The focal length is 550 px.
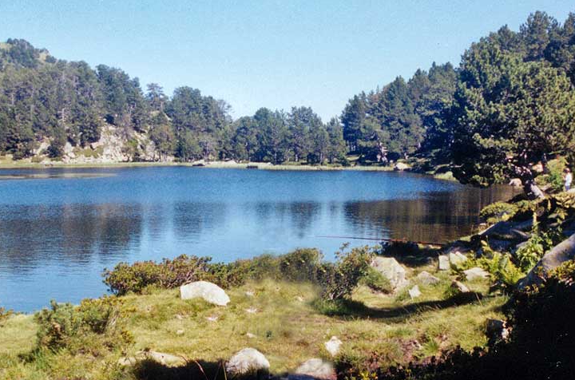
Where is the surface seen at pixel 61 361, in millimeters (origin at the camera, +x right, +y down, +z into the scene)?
(-4602, 3482, 10737)

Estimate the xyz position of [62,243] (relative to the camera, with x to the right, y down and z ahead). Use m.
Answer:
(-16.89, 4.00, 40.08)

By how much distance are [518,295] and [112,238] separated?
37.4m

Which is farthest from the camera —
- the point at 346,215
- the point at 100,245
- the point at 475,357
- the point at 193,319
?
the point at 346,215

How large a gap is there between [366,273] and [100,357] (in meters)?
10.9

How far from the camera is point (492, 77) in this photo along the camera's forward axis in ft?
183

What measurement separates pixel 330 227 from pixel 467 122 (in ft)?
48.8

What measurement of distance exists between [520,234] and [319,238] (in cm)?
1951

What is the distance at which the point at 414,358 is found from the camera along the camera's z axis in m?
10.1

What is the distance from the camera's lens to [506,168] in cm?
4534

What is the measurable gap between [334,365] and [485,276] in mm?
9805

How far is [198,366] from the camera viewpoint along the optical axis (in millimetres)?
9430

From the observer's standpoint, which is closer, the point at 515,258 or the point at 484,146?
the point at 515,258

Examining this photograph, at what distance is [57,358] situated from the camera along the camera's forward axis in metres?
10.9

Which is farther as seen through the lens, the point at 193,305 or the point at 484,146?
the point at 484,146

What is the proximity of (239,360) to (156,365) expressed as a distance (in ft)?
5.27

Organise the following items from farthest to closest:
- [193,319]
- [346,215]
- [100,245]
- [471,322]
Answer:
[346,215]
[100,245]
[193,319]
[471,322]

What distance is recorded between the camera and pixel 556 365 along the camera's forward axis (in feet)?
23.7

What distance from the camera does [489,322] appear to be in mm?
10889

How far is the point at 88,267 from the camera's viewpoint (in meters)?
32.5

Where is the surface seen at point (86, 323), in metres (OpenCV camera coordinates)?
(-4.57, 3.05, 12.09)

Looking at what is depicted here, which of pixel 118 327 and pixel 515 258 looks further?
pixel 515 258

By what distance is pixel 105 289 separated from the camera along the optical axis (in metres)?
26.9
